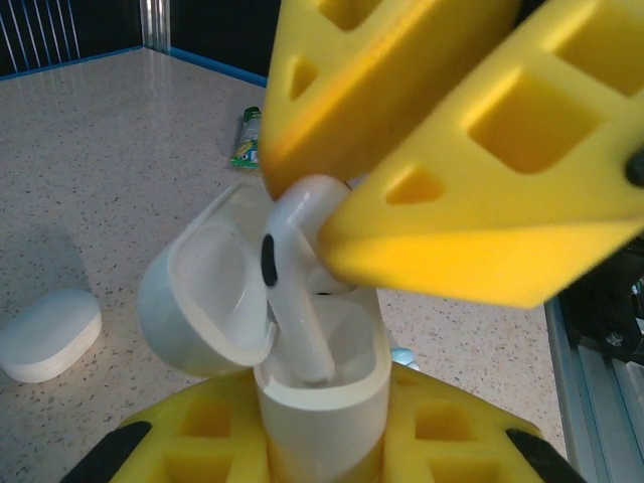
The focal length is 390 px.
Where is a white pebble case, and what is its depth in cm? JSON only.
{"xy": [45, 332], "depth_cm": 22.7}
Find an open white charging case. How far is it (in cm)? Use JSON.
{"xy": [325, 397], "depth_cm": 5.2}
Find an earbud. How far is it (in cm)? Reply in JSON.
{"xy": [297, 293], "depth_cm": 5.6}
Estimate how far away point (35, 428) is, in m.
0.211
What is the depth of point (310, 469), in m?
0.056
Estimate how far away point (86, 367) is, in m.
0.242
